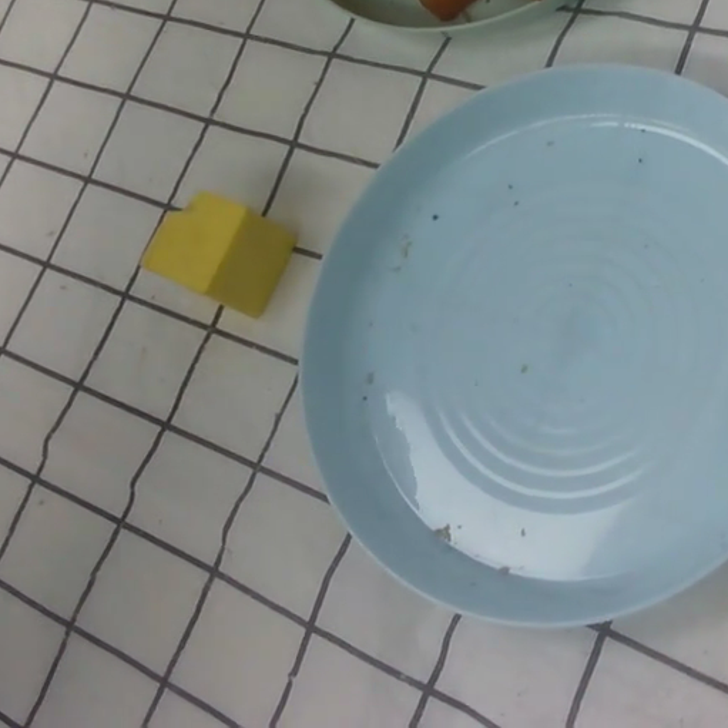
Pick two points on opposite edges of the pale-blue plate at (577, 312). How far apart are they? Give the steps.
Physical span: about 18.5 cm
Edge pixels: (428, 596), (716, 94)
Span in the image = sqrt((716 - 428)^2 + (596 - 94)^2) = 579 px
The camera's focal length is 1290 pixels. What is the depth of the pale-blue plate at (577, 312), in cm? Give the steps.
Distance from the camera = focal length * physical span / span in the image = 1290 * 18.5 / 579 = 41.2 cm
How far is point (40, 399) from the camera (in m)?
0.524
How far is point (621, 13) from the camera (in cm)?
46.8
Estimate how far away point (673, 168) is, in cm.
43.5
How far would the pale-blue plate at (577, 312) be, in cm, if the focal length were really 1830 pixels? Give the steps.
Distance from the camera = focal length * physical span / span in the image = 1830 * 18.5 / 579 = 58.5 cm
